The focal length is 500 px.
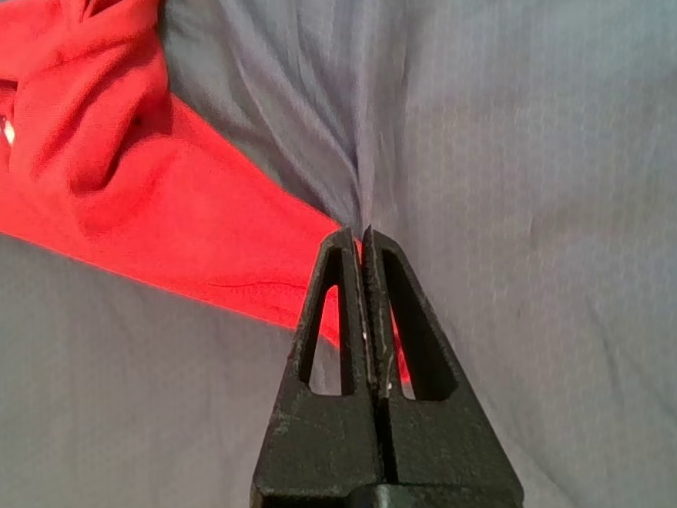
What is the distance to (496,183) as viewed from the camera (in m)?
0.28

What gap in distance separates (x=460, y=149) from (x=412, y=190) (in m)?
0.03

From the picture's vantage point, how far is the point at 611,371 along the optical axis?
26.1cm

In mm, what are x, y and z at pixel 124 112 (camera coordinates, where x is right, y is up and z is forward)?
(-130, 85, 294)

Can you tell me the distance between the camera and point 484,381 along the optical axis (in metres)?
0.28

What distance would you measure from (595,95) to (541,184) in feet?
0.17

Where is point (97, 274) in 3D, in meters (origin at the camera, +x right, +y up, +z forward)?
(-0.166, -0.014, 0.333)

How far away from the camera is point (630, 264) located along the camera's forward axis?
0.26 meters

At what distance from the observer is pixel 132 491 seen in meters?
0.32

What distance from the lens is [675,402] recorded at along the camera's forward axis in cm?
25.4

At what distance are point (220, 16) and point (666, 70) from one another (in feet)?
0.85

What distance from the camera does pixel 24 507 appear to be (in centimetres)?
34.1

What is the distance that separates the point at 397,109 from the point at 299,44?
0.07 meters

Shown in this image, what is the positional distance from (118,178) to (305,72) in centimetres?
13.0

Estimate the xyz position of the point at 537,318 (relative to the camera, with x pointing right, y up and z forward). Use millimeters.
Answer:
(106, -35, 269)

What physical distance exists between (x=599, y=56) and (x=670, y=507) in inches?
9.22

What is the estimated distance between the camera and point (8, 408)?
0.35 meters

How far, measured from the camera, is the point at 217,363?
1.020 ft
